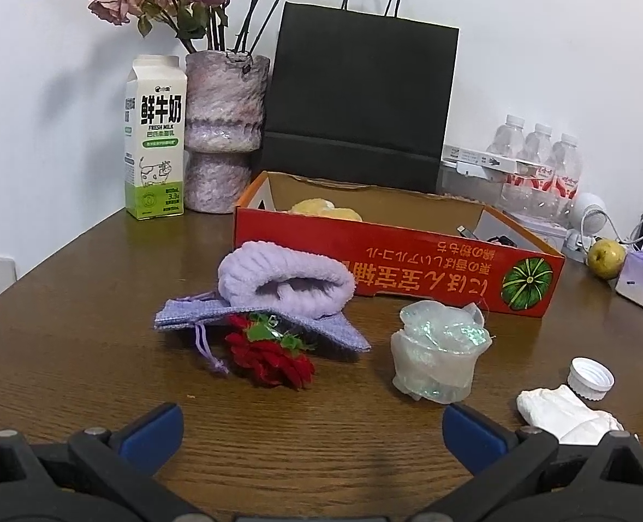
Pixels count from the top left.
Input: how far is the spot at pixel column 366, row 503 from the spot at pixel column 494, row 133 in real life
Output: Approximately 67.5 centimetres.
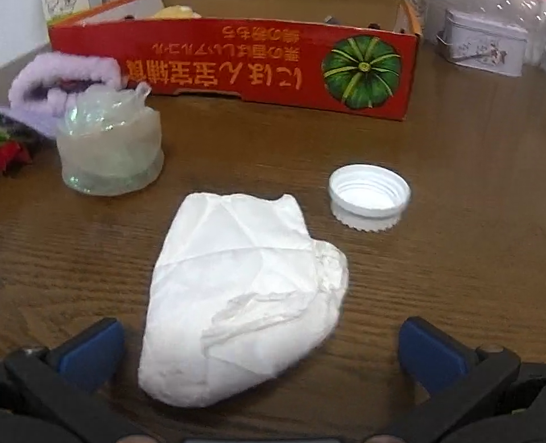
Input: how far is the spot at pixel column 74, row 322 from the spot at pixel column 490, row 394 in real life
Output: Approximately 15.5 centimetres.
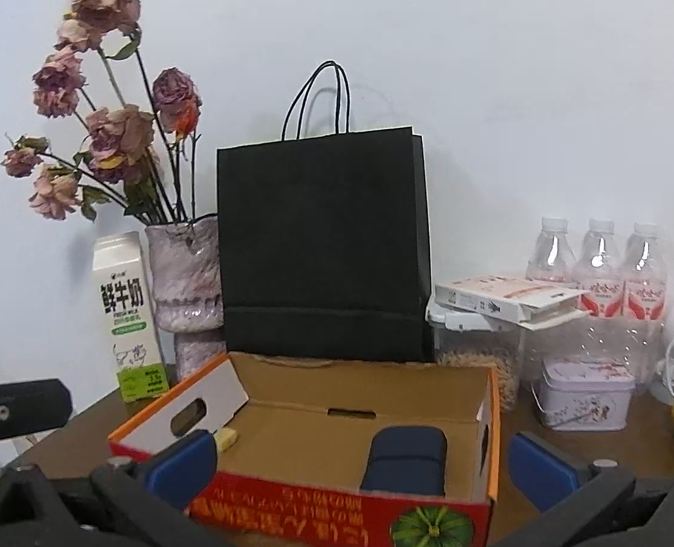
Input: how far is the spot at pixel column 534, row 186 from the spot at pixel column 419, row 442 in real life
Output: Approximately 35.0 centimetres.
